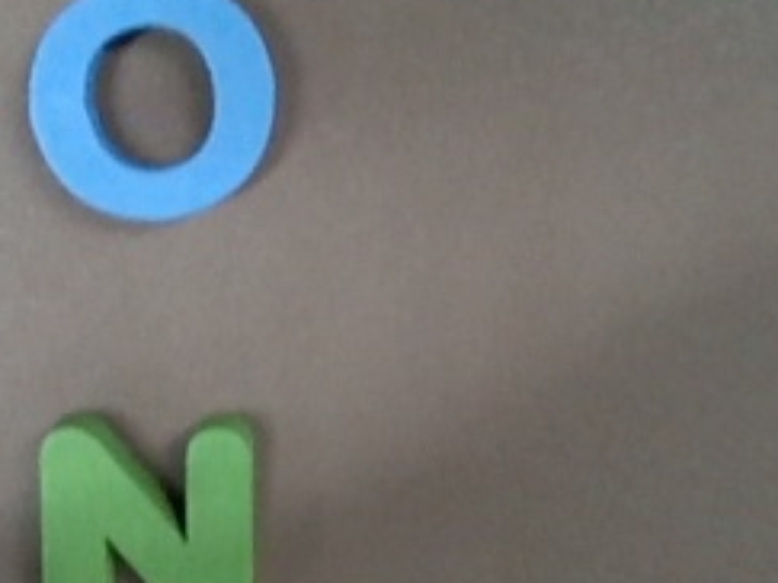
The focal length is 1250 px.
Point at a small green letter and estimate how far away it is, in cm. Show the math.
Position in the image: (107, 517)
Opposite edges: (41, 527), (252, 532)
Size in pixels = sqrt((252 - 41)^2 + (532 - 527)^2) = 211 px
Physical size: about 3.0 cm
Depth = focal length * physical size / size in pixels = 1250 * 3.0 / 211 = 17.8 cm
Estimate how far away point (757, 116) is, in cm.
17.0
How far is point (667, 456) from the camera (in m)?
0.178
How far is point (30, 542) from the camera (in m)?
0.183
